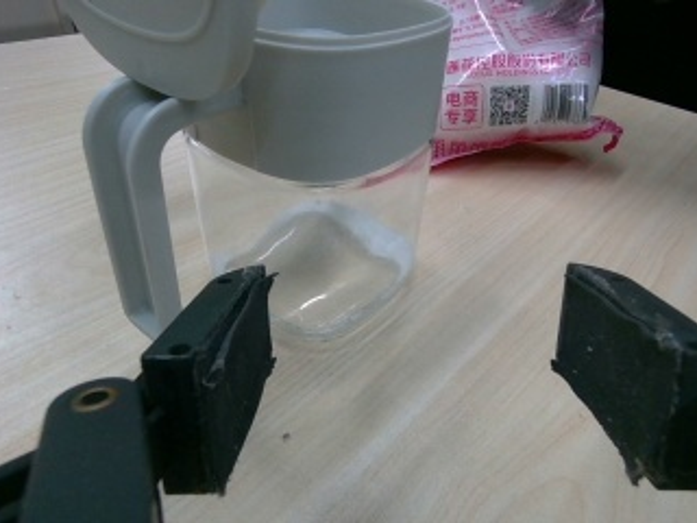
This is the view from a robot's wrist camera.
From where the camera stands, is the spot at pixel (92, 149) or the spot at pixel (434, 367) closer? spot at pixel (92, 149)
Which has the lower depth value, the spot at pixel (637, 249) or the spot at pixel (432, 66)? spot at pixel (432, 66)
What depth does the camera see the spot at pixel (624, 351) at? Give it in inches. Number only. 3.0
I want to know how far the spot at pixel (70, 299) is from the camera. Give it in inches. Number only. 7.4
